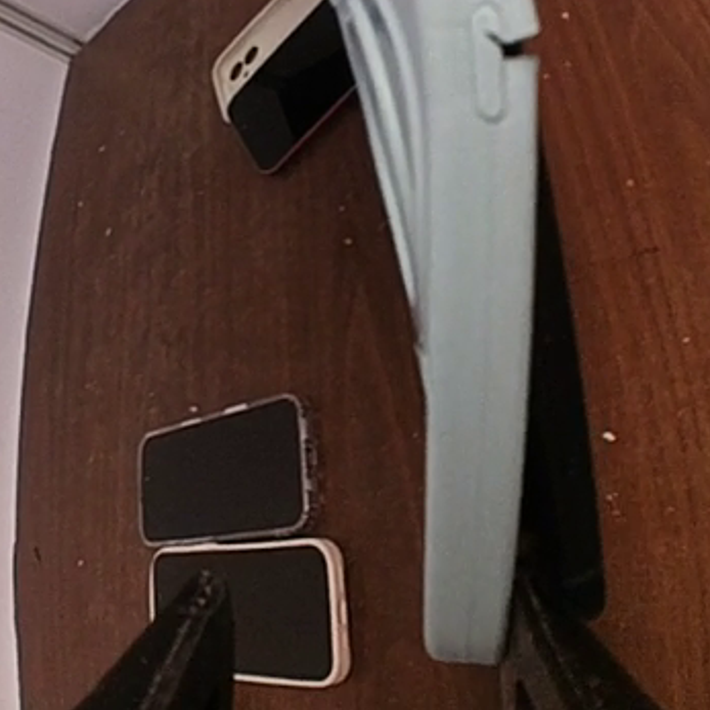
Q: Is the gap between the fingertips and the phone near [285, 584] smaller than 56 cm?
(A) Yes
(B) No
A: A
